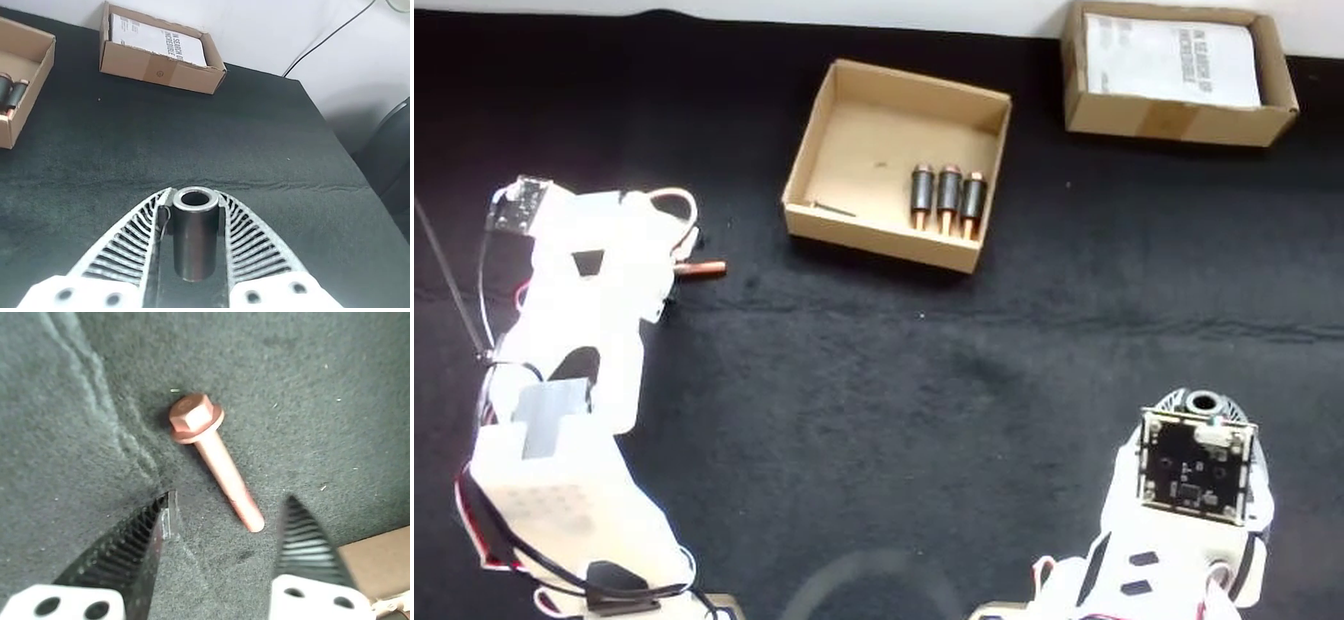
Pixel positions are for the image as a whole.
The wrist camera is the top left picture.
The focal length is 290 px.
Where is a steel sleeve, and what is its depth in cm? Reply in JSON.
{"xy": [193, 237], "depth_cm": 12.0}
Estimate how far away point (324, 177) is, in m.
0.485
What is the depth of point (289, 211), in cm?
40.0
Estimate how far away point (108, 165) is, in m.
0.331
